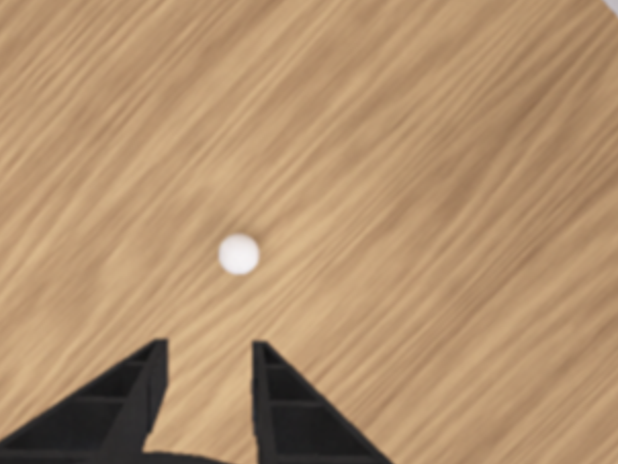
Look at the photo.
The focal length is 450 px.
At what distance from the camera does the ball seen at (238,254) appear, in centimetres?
42.3 centimetres
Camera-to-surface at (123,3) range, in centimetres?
40.9 centimetres
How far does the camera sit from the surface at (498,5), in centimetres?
47.0 centimetres
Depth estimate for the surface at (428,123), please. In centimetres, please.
47.6 centimetres
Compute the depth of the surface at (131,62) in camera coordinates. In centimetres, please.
41.8 centimetres
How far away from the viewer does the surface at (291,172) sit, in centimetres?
45.9 centimetres
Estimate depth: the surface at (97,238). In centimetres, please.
43.6 centimetres
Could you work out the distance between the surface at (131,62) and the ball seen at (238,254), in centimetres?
21.6 centimetres
